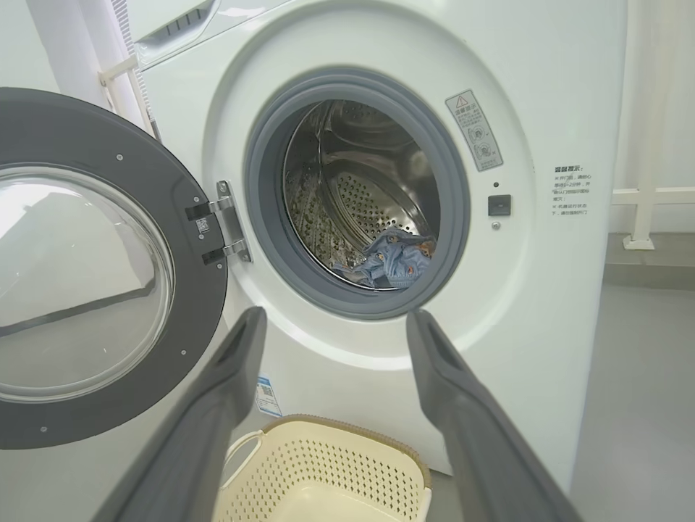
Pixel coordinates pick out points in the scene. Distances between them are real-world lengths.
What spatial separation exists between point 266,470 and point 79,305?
38.5 cm

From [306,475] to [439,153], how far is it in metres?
0.57

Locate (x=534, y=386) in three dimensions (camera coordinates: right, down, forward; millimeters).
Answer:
(227, 153, 433)

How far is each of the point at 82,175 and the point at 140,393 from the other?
31.9 centimetres

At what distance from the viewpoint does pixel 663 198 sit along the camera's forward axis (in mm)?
1085

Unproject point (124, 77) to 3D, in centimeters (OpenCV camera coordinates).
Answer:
(-114.4, -94.0, 179.8)

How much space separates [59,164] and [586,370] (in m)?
0.66

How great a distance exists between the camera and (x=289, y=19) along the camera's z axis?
1.369ft

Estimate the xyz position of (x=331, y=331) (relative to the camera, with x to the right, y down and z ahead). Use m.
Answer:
(-0.028, 0.119, 0.586)

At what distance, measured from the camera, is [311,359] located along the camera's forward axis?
1.992ft

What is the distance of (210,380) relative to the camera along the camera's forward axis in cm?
7.7

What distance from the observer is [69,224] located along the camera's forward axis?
1.379ft

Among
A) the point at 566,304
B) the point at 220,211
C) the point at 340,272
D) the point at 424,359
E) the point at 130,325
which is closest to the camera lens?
the point at 424,359

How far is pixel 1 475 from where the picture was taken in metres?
0.72

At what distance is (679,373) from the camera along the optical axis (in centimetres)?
72.8

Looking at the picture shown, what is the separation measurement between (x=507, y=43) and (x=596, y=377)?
2.338ft

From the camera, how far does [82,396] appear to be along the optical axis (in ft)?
1.49

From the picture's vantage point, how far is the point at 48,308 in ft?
1.36

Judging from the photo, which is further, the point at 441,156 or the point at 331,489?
the point at 331,489

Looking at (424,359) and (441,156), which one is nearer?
(424,359)

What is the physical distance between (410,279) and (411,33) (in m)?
0.30

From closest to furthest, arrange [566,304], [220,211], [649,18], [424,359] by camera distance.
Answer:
[424,359]
[566,304]
[220,211]
[649,18]
